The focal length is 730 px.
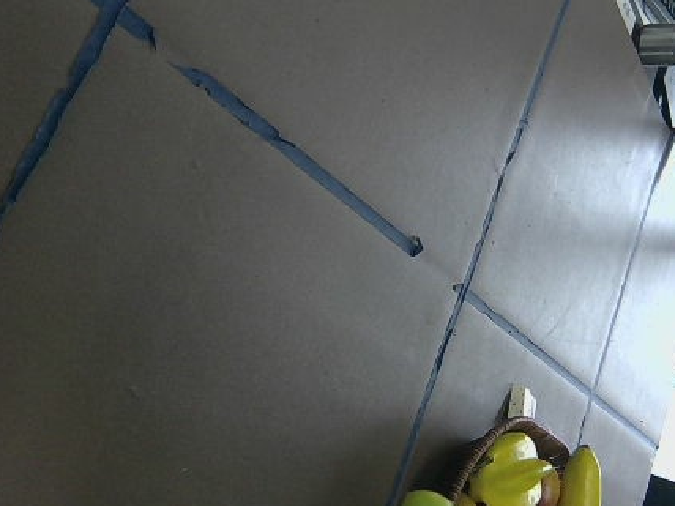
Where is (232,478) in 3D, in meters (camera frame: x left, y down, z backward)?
(0.064, 0.139, -0.463)

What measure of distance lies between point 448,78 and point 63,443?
1.240ft

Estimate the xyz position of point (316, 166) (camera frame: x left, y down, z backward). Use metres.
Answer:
(0.014, -0.056, -0.474)

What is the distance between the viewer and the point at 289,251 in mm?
468

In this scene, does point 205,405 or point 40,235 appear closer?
point 40,235

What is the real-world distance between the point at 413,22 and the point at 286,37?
132 mm

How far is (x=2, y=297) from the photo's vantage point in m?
0.34

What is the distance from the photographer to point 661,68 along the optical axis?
108.1 cm

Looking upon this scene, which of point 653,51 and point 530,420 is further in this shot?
point 653,51

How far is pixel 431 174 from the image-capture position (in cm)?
57.7

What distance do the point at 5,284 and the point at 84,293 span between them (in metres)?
0.04

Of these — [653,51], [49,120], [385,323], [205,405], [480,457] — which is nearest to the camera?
[49,120]

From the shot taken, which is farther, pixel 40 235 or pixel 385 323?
pixel 385 323

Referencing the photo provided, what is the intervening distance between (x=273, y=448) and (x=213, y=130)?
0.21m

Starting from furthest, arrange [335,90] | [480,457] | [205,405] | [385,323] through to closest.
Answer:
[480,457]
[385,323]
[335,90]
[205,405]

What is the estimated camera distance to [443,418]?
652 mm

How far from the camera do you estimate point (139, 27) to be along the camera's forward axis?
0.36 meters

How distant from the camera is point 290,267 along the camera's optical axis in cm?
47.1

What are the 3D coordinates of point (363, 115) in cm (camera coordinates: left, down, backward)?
(-1.8, -9.4, -50.1)

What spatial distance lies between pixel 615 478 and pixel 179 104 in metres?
0.95

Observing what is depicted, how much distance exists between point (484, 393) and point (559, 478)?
0.13m

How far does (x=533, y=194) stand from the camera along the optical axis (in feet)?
2.36

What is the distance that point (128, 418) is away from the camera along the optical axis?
1.300 feet
